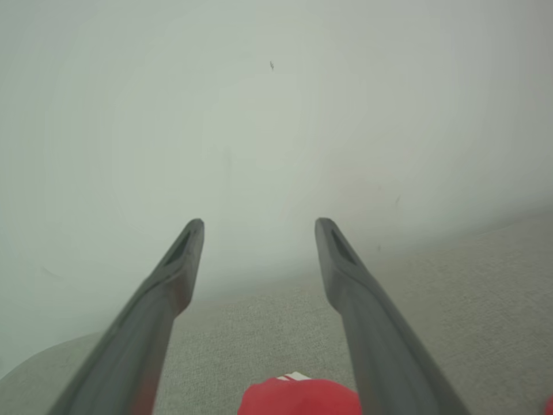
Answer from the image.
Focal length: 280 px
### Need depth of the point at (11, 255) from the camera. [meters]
About 0.379m.

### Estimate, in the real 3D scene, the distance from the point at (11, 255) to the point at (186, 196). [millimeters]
About 287mm.

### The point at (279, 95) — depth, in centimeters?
About 37.6cm.

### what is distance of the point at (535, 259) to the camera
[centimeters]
About 34.3cm.

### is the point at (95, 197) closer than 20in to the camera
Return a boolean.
True

